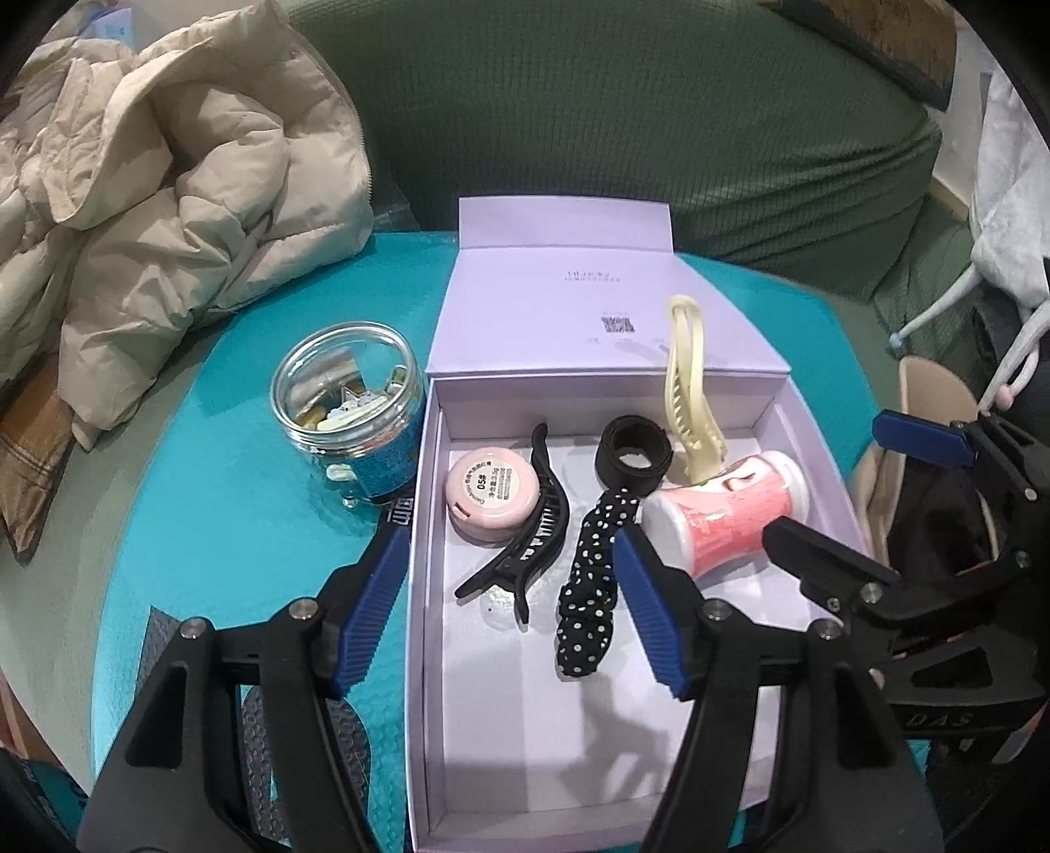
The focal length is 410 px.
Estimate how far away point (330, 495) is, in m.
0.216
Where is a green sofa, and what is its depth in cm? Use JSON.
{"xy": [656, 119], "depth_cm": 28.3}
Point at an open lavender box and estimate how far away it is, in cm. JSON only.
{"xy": [430, 590], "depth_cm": 16.5}
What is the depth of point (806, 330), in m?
0.312
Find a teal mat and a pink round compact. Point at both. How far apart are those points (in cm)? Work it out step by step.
Teal mat: pixel (196, 493), depth ≈ 21.0 cm
Pink round compact: pixel (493, 499), depth ≈ 19.2 cm
Gap across the image ≈ 20.9 cm
Depth gap = 21.0 - 19.2 = 1.8 cm
Straight-line distance = √(gap across the image² + depth gap²) = √(20.9² + 1.8²) = 21.0 cm
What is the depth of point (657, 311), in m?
0.241
